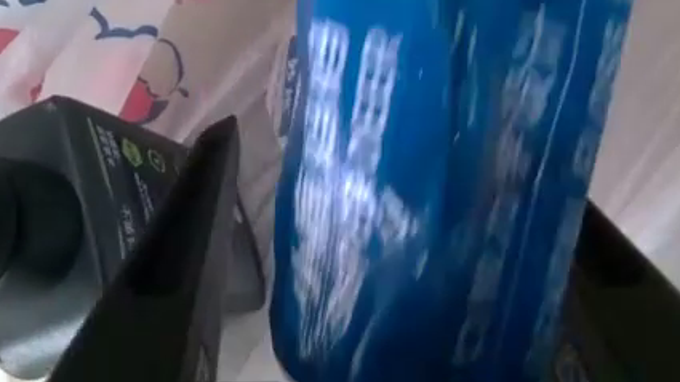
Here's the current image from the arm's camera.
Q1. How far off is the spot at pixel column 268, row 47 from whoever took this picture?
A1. 192 millimeters or so.

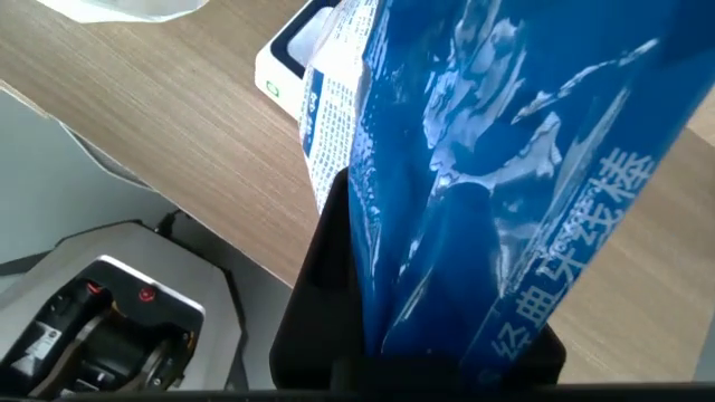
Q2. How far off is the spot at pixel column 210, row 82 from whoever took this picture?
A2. 375 millimeters or so.

